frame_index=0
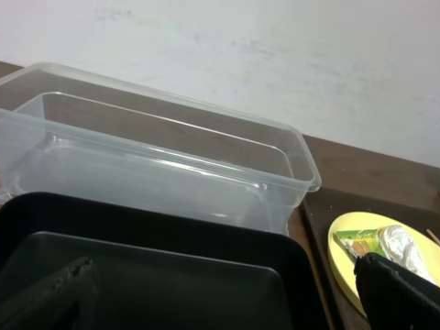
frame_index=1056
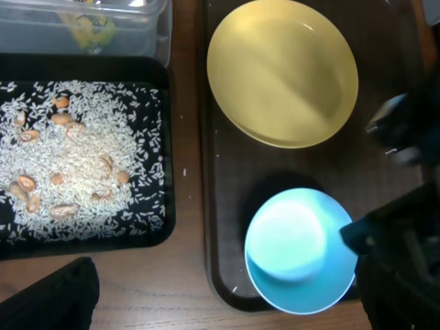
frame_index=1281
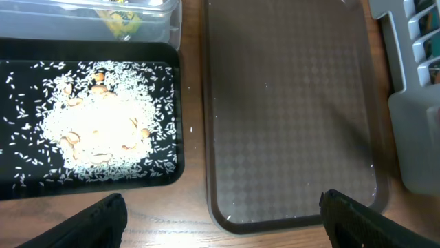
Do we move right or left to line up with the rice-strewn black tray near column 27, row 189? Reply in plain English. Left, I think.
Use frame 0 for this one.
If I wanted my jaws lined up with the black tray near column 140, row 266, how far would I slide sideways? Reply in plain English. 7.6 cm to the left or so.
